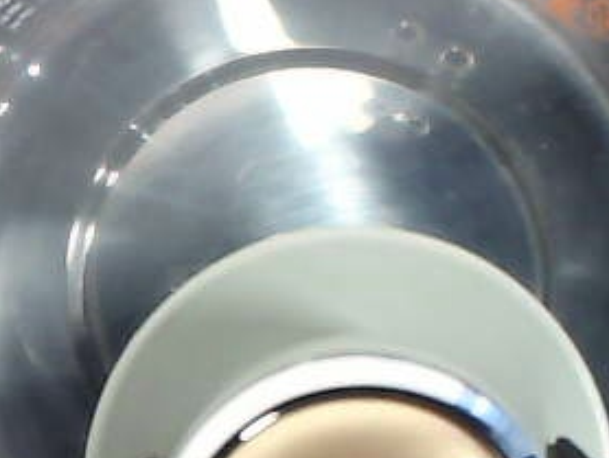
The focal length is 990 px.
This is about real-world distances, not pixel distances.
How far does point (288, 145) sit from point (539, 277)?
0.263 feet

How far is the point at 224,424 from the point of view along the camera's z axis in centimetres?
10.5

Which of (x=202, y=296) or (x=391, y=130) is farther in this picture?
(x=391, y=130)

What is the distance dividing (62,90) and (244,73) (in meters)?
0.048

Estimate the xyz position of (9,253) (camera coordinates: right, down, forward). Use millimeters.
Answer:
(-74, 6, 257)

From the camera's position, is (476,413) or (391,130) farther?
(391,130)

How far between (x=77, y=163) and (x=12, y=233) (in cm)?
2.4

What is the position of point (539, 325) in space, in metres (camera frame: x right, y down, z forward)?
(0.033, 0.014, 0.139)

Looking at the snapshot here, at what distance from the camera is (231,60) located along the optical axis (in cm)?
26.5

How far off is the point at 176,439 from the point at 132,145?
0.149m

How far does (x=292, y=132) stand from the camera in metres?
0.272

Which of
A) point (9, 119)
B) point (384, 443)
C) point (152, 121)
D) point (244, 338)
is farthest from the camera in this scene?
point (152, 121)

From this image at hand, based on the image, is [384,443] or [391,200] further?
[391,200]

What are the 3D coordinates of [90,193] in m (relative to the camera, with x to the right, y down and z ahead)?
(-0.057, -0.009, 0.270)

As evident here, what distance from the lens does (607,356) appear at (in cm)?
26.2

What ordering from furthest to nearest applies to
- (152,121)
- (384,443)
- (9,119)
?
(152,121) → (9,119) → (384,443)

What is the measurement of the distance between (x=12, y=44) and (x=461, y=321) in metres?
0.136

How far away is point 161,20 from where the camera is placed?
0.247 meters

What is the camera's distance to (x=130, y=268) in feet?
0.903

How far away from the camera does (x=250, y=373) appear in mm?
114

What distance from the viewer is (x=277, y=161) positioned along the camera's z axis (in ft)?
0.894

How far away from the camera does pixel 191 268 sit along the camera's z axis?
0.275 metres
